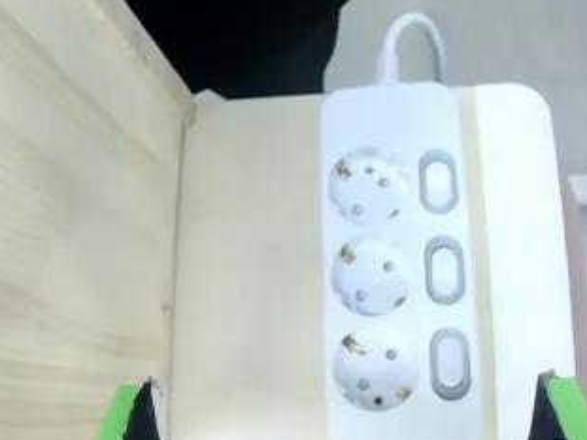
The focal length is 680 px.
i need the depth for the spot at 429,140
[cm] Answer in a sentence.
The distance between the lens and the spot at 429,140 is 31.8 centimeters.
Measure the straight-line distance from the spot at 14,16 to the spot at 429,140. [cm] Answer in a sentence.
In the real scene, the spot at 14,16 and the spot at 429,140 are separated by 19.4 centimeters, point to point.
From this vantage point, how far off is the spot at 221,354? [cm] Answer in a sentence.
The spot at 221,354 appears at a camera distance of 34.7 centimeters.
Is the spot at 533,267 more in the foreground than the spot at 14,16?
nope
